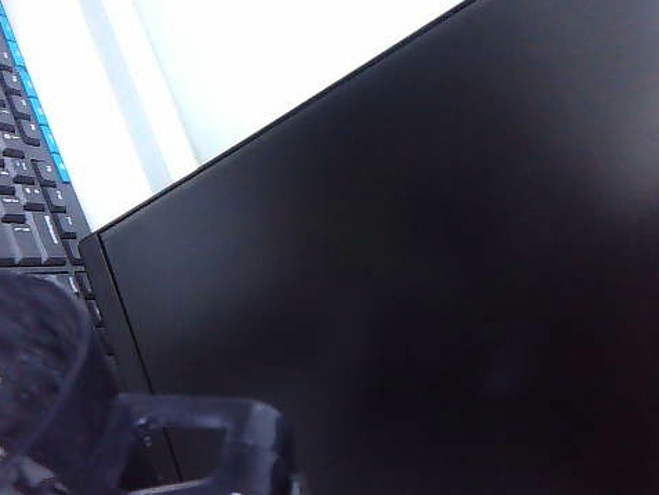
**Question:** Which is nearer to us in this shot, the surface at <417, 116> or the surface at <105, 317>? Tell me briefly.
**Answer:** the surface at <417, 116>

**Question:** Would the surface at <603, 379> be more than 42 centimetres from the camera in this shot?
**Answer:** no

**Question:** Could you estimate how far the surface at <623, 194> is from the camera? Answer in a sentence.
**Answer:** That's 22.8 centimetres.

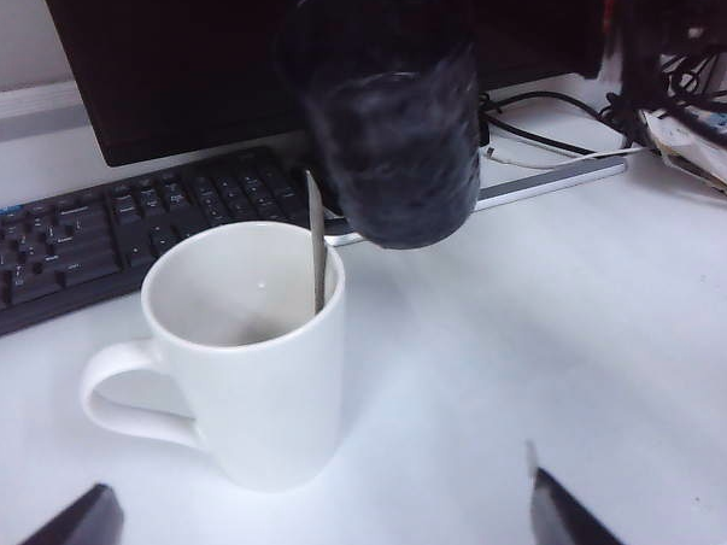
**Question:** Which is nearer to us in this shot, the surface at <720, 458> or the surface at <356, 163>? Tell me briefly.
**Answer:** the surface at <356, 163>

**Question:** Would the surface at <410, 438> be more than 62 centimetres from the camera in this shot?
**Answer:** no

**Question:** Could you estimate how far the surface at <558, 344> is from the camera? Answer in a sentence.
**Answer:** That's 36.6 centimetres.

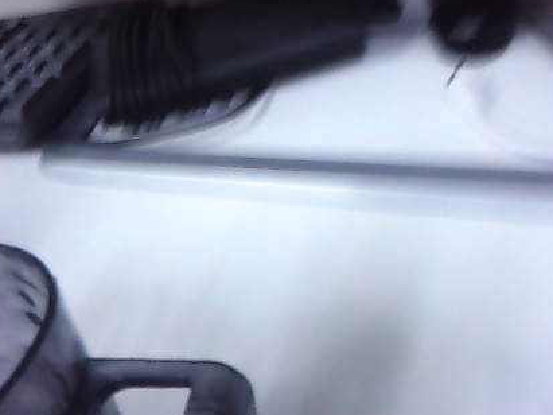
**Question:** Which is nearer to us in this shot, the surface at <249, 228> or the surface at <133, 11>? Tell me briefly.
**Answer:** the surface at <249, 228>

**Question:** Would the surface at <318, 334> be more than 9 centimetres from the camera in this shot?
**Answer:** yes

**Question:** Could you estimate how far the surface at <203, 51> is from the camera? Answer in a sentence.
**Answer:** That's 31.7 centimetres.

